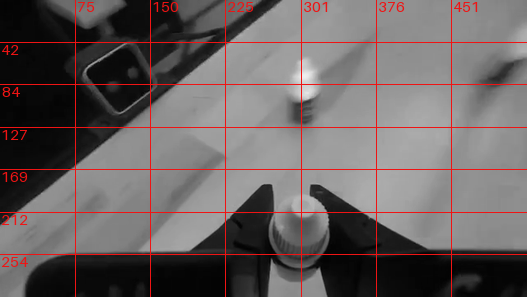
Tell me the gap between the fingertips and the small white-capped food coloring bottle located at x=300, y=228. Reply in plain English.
Approximately 3.9 cm.

